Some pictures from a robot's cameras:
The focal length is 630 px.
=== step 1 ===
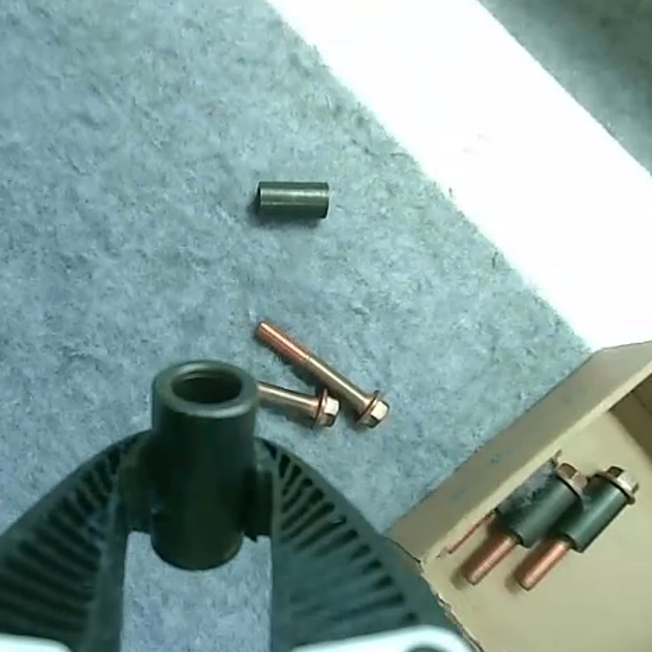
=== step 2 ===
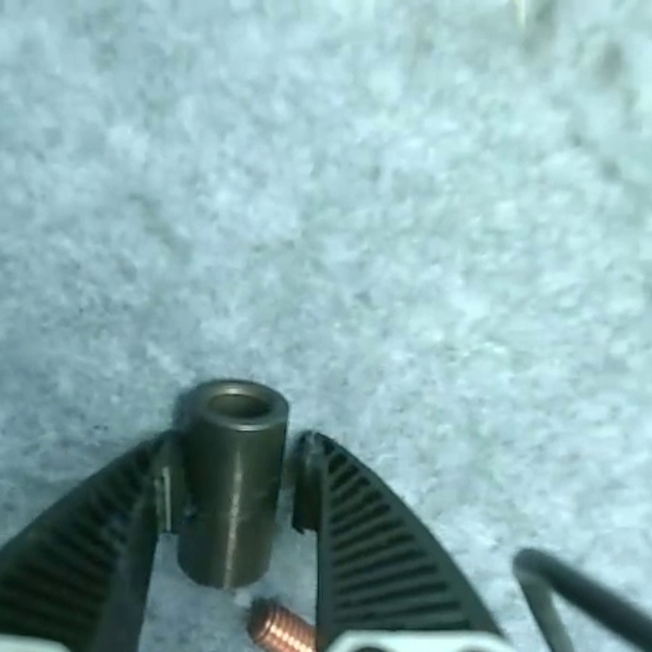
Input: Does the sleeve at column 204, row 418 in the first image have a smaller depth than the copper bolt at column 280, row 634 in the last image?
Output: yes
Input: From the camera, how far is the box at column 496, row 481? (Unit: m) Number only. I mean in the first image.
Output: 0.268
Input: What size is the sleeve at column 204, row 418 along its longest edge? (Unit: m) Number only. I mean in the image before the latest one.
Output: 0.037
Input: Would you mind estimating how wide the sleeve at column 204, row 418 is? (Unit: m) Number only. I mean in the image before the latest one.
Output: 0.019
